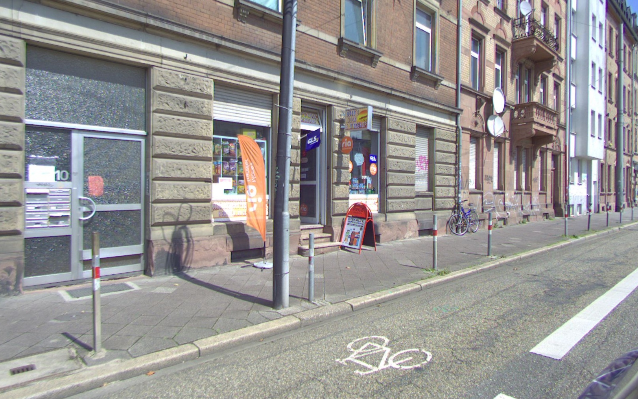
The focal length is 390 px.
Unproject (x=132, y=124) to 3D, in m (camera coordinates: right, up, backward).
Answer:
(-3.06, 1.18, -6.16)

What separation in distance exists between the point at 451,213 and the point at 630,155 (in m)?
31.4

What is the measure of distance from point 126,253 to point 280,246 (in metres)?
3.01

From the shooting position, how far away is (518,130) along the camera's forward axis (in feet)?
55.2

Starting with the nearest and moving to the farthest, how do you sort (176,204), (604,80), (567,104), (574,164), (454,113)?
(176,204) < (454,113) < (567,104) < (574,164) < (604,80)

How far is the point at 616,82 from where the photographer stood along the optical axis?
30.8 m

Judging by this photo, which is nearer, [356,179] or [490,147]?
[356,179]

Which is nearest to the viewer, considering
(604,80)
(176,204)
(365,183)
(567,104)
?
(176,204)

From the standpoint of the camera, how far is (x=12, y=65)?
4843mm

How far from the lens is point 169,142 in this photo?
20.8 feet

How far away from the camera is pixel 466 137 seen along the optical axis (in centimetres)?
1402

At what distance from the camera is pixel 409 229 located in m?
11.4

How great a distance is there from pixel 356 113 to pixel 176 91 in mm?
4146

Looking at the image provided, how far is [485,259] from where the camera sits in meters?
8.69

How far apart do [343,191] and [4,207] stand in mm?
6565

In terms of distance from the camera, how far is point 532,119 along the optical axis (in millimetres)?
16423

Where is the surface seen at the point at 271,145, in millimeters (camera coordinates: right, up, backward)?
(-1018, 1102, -8230)

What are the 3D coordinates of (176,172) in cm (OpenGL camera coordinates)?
(-241, 43, -645)

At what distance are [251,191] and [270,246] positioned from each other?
4.49 ft

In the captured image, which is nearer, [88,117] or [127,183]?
[88,117]

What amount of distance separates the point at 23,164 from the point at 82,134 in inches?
42.2

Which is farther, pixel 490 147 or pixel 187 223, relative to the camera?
pixel 490 147

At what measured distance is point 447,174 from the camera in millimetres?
12964
